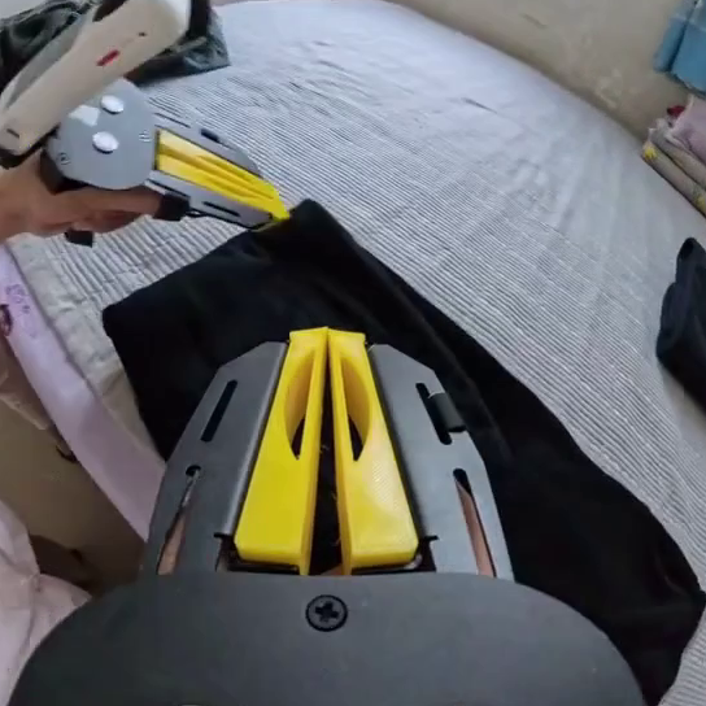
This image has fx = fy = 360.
The camera is separated from pixel (x=645, y=426) by 48.4 cm.
Along the camera's viewing axis, pixel (x=495, y=107) is 100.4 cm out.
Pixel (x=544, y=110) lies at a distance from pixel (x=631, y=383) of about 124.2 cm.
The additional distance from the camera to pixel (x=354, y=77), beyond pixel (x=277, y=131), is 23.7 cm.
Straight-line distance, pixel (x=645, y=426) to pixel (x=229, y=310): 64.5 cm.
Pixel (x=631, y=383) lies at roughly 51.8 cm from the camera.
The photo places pixel (x=544, y=110) at a depth of 115.9 cm.
